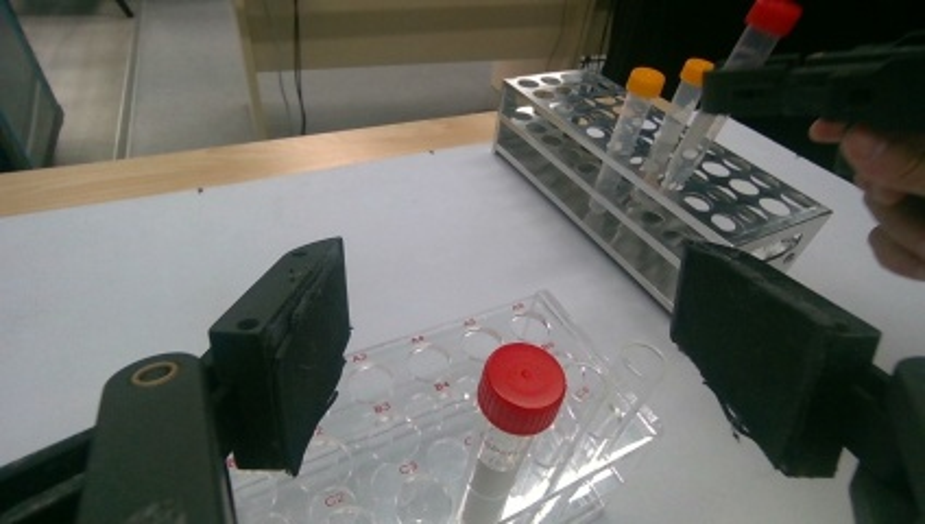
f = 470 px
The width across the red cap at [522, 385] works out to 0.020 metres.
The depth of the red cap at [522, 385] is 0.113 metres.
